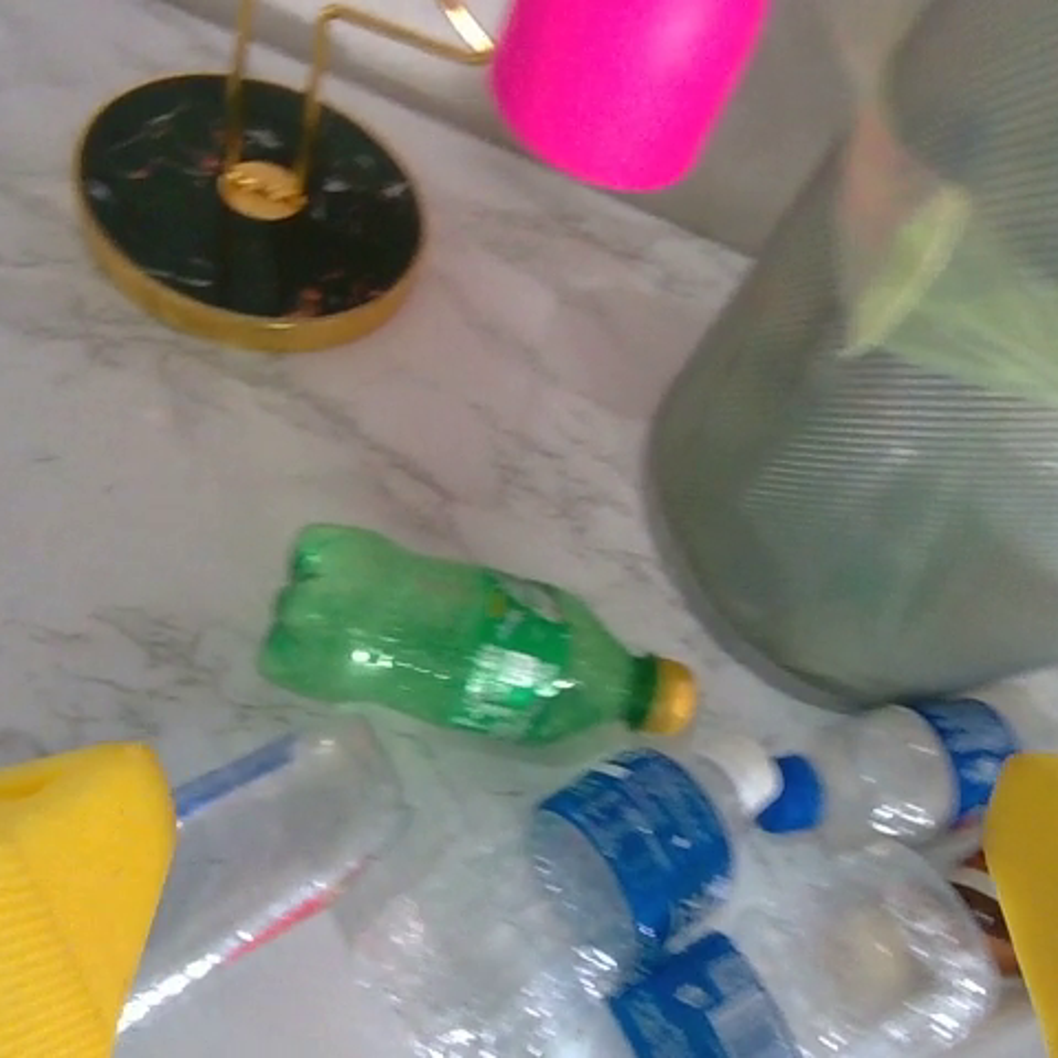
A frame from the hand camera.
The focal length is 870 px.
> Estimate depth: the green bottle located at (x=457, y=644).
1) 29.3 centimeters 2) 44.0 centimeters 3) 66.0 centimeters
1
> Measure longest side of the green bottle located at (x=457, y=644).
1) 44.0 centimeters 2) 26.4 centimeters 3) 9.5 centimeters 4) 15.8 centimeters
4
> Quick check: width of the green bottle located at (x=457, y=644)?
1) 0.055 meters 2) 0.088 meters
1
